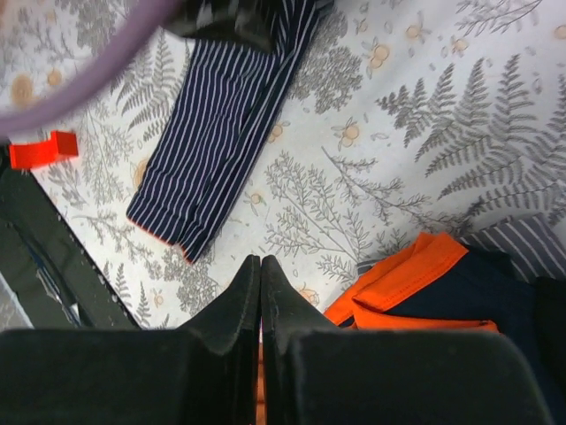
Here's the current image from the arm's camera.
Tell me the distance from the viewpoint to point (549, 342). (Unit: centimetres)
21.7 cm from the camera.
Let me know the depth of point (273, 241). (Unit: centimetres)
31.6 cm or so.
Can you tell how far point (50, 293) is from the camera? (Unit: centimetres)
That's 40.7 cm.
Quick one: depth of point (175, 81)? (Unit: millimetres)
Looks like 348 mm.
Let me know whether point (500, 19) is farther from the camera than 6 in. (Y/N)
Y
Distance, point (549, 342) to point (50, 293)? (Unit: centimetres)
I'd say 44.7 cm.
